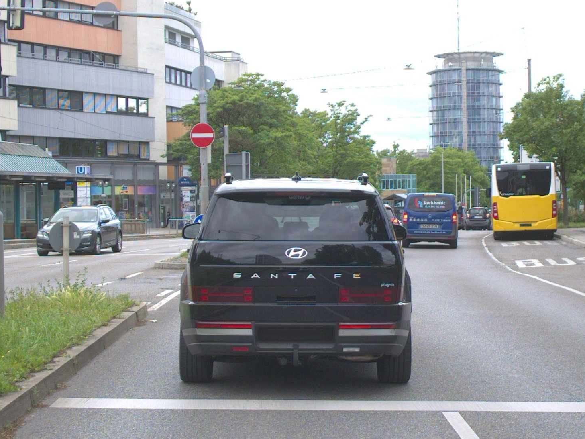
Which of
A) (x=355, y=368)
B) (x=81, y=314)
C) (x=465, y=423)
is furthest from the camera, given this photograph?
(x=81, y=314)

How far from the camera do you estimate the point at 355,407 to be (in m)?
10.2

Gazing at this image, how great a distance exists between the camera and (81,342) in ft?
42.3

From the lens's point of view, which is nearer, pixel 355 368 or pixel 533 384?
pixel 355 368

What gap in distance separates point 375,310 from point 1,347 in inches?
125

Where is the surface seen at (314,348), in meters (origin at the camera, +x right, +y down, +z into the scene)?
(0.16, 0.93, 10.07)

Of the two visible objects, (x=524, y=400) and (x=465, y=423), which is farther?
(x=524, y=400)

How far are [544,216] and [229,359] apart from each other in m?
45.4

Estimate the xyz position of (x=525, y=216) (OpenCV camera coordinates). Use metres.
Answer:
(9.19, -0.13, 54.21)

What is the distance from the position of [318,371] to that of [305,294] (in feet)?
3.01

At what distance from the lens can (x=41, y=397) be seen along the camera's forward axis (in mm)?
9929

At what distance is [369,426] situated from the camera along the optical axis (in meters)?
9.43

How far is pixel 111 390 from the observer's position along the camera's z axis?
11057 millimetres

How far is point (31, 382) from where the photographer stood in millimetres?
10256

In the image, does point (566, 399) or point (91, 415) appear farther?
point (566, 399)

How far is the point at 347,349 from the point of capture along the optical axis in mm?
9942

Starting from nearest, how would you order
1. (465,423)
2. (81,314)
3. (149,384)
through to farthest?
1. (465,423)
2. (149,384)
3. (81,314)

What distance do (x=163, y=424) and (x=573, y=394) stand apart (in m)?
3.55

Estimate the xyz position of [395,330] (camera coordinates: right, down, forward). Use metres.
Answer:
(0.75, 0.80, 10.01)

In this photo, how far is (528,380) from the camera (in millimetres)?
12032

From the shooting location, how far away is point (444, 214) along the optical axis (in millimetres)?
45559

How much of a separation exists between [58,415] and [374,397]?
2.40 meters

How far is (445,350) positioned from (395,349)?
438cm
